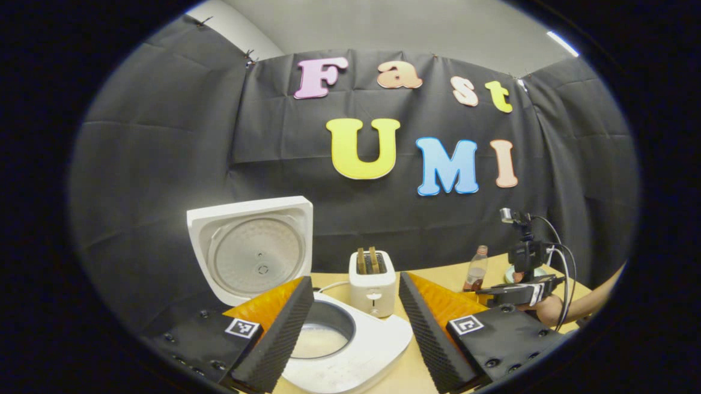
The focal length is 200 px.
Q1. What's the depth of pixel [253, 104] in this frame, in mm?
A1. Pixel [253, 104] sits about 836 millimeters away.

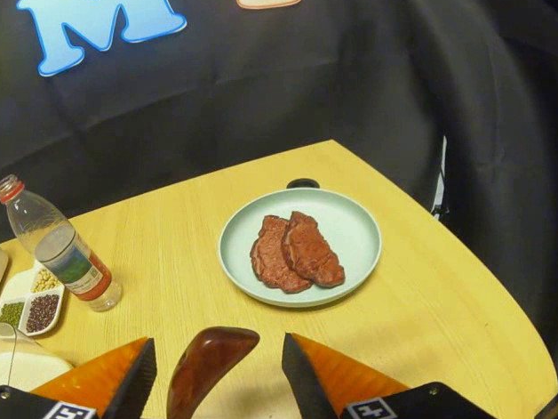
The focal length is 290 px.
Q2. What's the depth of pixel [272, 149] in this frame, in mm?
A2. Pixel [272, 149] sits about 686 millimeters away.

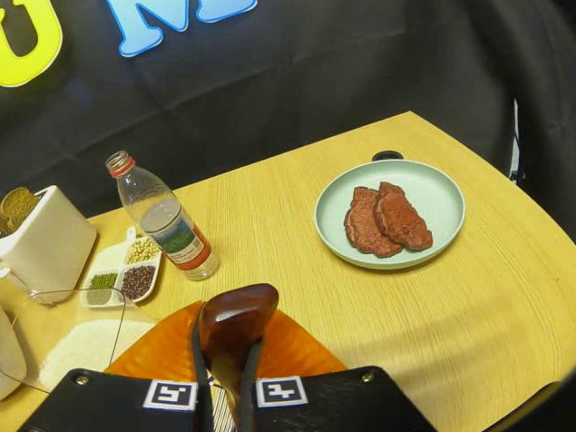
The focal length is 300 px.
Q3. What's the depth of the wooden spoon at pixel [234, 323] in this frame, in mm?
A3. The wooden spoon at pixel [234, 323] sits about 94 millimeters away.

